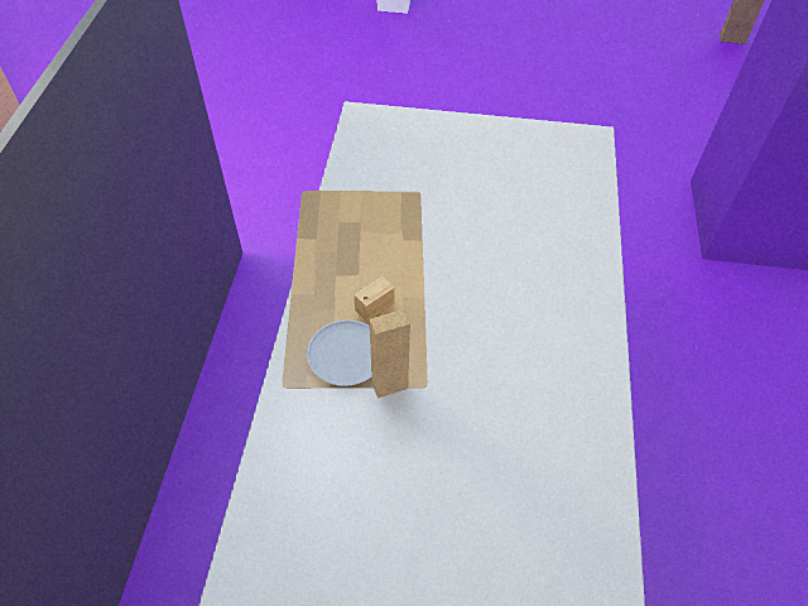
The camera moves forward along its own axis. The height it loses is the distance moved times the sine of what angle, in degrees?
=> 53
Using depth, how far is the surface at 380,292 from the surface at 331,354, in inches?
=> 5.5
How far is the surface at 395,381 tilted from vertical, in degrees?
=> 0
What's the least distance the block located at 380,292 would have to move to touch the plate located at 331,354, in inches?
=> 0.4
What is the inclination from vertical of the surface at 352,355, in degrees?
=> 90
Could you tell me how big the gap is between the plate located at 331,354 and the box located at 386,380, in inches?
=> 0.3
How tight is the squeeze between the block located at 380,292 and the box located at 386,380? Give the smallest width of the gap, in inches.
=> 4.9
